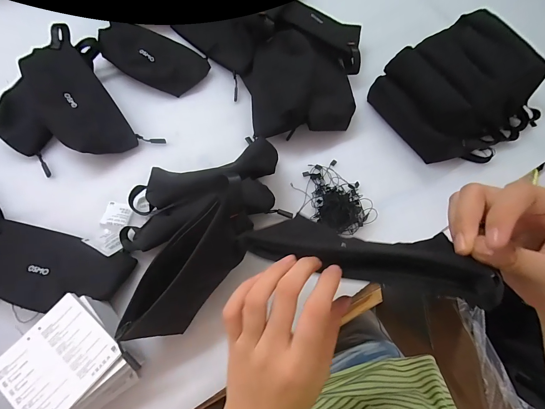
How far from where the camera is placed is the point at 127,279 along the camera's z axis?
0.382 meters

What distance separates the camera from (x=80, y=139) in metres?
0.416

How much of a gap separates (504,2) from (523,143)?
423 mm

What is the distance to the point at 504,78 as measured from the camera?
41.2 cm

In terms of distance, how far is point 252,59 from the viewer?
48.5 cm

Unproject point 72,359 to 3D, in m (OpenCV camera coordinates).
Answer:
(-0.209, 0.162, 0.302)

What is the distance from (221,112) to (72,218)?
0.905 ft

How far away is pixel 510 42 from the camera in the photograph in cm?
43.9

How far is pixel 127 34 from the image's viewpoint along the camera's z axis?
489 millimetres

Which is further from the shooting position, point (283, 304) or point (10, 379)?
point (10, 379)

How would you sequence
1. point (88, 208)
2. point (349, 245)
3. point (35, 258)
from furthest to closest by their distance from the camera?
point (88, 208)
point (35, 258)
point (349, 245)

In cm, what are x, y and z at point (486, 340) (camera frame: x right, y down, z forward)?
(39.5, 25.0, 53.4)

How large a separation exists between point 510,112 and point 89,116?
654 mm

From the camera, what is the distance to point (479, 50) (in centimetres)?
44.1

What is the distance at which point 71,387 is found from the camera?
292mm

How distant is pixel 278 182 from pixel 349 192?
110 mm

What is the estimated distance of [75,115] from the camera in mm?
424

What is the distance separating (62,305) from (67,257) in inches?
2.76

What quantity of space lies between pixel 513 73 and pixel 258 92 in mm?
373

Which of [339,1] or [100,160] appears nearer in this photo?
[100,160]

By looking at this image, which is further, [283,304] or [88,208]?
[88,208]

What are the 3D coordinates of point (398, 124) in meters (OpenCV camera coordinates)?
(0.204, -0.130, 0.469)

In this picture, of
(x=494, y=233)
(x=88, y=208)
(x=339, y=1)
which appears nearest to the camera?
(x=494, y=233)
